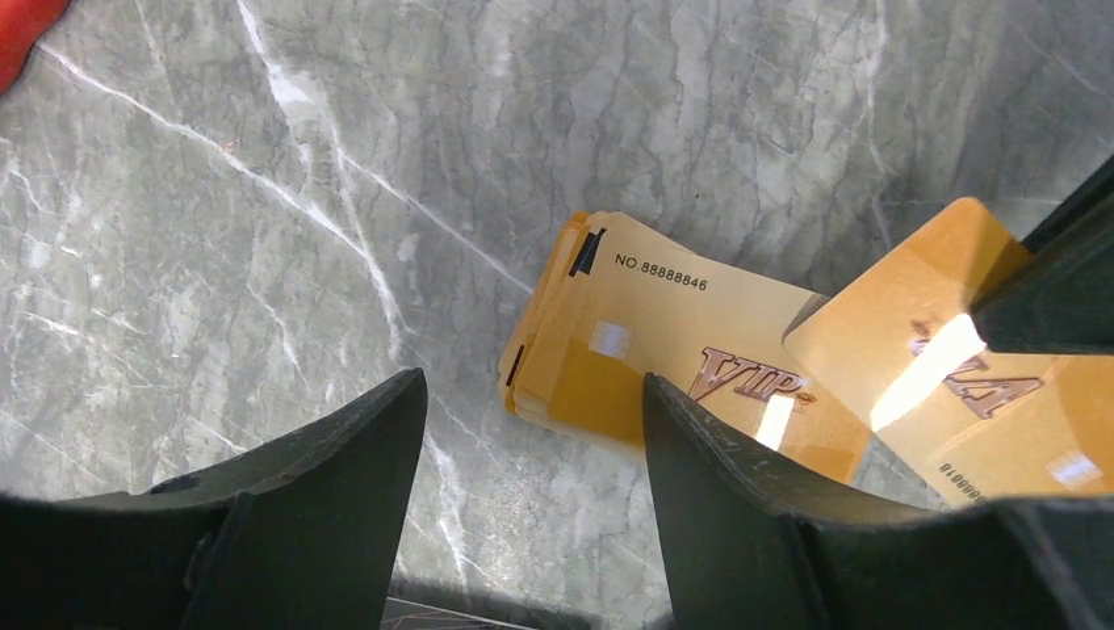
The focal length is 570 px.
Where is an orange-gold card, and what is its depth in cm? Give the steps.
Location: (682, 318)
Opposite edges: (567, 312), (868, 436)
Apparent span = √((868 − 567)² + (436 − 312)²) = 326 px
Actual span ≈ 8.8 cm
Depth = focal length × actual span / apparent span = 570 × 8.8 / 326 = 15.4 cm
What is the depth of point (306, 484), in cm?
7.9
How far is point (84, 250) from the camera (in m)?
0.173
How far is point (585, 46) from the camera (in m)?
0.156
